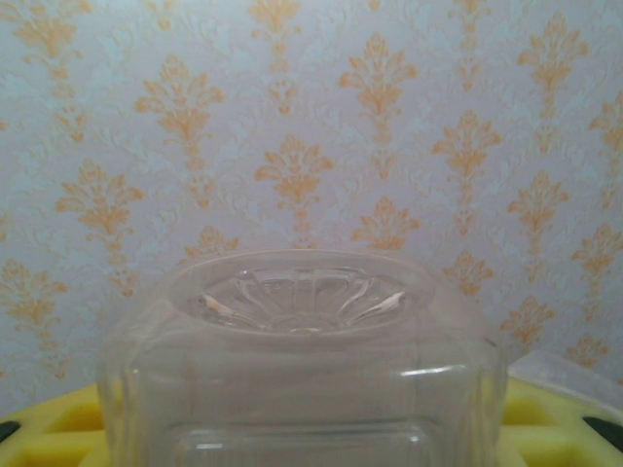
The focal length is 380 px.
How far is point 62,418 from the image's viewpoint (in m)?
0.06

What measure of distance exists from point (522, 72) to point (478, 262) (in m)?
0.16

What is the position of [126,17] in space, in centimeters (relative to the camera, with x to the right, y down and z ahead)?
(-11.5, -13.8, 24.1)

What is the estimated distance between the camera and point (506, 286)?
36.3 cm

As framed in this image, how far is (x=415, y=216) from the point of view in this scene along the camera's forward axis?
323mm

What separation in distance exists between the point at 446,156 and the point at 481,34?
0.300 feet

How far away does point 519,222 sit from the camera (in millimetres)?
342

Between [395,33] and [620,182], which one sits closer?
[395,33]

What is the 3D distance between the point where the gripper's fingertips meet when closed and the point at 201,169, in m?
0.22

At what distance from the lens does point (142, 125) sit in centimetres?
26.4

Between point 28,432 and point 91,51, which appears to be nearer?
point 28,432

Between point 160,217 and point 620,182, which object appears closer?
point 160,217

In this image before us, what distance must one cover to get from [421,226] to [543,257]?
134mm

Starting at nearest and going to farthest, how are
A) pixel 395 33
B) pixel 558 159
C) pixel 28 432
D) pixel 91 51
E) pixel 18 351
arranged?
pixel 28 432
pixel 91 51
pixel 395 33
pixel 18 351
pixel 558 159

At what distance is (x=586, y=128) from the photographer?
0.32 meters

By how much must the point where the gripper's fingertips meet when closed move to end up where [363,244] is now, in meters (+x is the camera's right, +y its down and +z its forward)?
(0.047, -0.026, 0.229)

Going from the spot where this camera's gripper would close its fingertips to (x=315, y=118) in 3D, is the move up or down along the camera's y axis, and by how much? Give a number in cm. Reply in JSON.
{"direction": "up", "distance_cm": 12.0}

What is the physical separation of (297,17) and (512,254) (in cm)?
27.4

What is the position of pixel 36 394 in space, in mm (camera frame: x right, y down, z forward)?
(-224, 133, 314)

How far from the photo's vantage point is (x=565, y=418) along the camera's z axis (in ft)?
0.20

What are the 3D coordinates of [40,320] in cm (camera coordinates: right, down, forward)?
(-20.7, 6.7, 29.5)

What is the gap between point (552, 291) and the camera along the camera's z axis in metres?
0.38

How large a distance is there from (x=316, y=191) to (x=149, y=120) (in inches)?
5.14

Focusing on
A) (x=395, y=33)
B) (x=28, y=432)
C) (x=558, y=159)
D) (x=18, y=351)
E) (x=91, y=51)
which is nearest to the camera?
(x=28, y=432)

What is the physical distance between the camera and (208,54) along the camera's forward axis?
25.6 centimetres

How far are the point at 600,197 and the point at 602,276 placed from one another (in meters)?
0.09

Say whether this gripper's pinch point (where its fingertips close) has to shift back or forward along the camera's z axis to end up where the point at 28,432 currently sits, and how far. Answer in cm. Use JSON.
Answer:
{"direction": "back", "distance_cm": 3.3}
